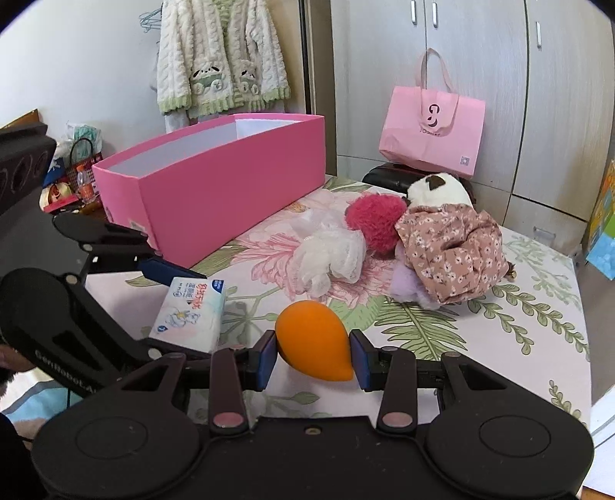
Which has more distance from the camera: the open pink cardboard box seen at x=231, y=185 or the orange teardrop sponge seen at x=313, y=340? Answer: the open pink cardboard box
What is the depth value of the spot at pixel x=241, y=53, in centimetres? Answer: around 87.5 cm
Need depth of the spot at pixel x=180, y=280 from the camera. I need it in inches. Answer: around 8.0 in
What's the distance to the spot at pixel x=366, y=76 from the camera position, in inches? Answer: around 33.1 in
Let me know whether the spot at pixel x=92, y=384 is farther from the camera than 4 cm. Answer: yes
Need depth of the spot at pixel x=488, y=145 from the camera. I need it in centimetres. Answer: around 75.9 cm
